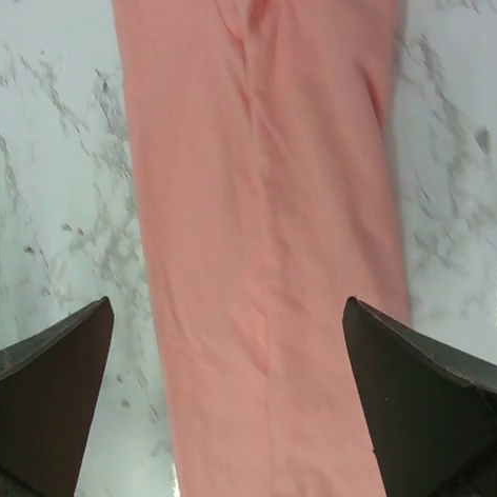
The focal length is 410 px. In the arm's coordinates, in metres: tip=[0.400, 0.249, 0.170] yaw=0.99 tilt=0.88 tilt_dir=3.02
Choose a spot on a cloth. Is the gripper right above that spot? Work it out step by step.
Cloth: pixel (258, 97)
Going straight down, the gripper lands at: (333, 261)
Error right in the picture ≈ -0.056 m
Error up in the picture ≈ 0.118 m
Picture right, in the arm's axes = (cos(yaw), sin(yaw)) = (cos(0.99), sin(0.99)) = (0.549, 0.836)
Picture up, in the arm's axes = (-sin(yaw), cos(yaw)) = (-0.836, 0.549)
Move = error right * picture right + error up * picture up = -0.056 * (0.549, 0.836) + 0.118 * (-0.836, 0.549) = (-0.129, 0.018) m
Target = tip + move = (0.400, 0.249) + (-0.129, 0.018) = (0.271, 0.267) m
Length of the move = sqrt((-0.129)^2 + 0.018^2) = 0.130 m
Lined up (within 0.02 m)? 0.130 >= 0.02, so no
